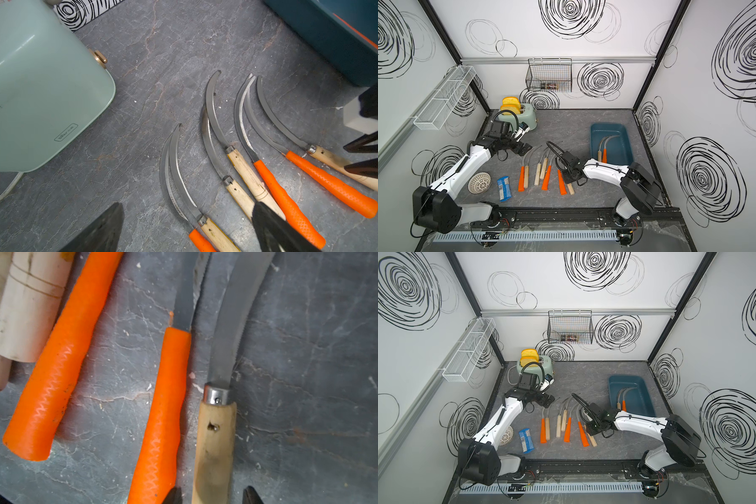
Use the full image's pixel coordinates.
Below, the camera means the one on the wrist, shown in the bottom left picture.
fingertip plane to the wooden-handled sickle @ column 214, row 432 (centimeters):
1.6
